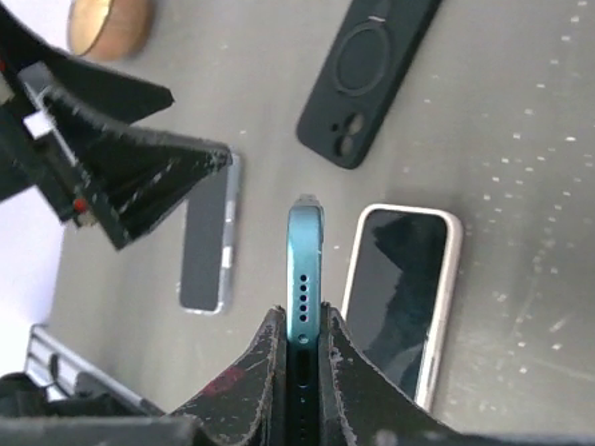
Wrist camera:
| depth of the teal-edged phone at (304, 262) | 11cm. |
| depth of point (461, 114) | 33cm. |
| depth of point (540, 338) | 27cm. |
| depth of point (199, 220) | 51cm. |
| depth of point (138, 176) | 28cm. |
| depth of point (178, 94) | 60cm. |
